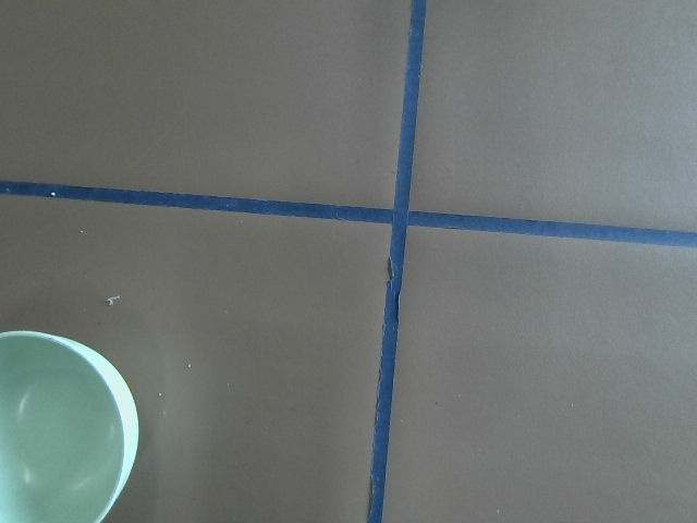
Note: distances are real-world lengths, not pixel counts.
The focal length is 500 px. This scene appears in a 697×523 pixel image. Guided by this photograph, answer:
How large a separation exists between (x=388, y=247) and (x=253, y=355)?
12.2cm

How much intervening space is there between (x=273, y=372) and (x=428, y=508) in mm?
141

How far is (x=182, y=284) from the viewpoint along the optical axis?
36.0 centimetres

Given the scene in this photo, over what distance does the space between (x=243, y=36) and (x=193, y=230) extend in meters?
0.14

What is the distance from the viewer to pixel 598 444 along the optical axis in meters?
0.34

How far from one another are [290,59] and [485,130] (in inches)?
5.81

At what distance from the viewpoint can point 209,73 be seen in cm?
36.5

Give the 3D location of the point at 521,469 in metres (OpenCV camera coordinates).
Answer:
(0.116, 0.142, 0.341)

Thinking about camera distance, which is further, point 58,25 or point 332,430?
point 58,25

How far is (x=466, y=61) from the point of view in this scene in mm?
354

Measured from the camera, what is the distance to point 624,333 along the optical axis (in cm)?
34.1

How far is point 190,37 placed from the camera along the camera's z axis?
0.37 metres

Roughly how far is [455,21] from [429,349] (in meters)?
0.23

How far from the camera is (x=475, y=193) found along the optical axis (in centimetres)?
35.0

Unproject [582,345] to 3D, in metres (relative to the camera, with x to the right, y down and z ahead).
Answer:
(0.158, 0.059, 0.342)

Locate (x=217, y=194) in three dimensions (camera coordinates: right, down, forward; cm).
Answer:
(-9.5, -4.7, 36.1)

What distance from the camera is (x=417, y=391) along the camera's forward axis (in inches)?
13.67

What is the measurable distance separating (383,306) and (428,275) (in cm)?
3.8

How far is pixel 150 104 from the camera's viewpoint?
0.37 m
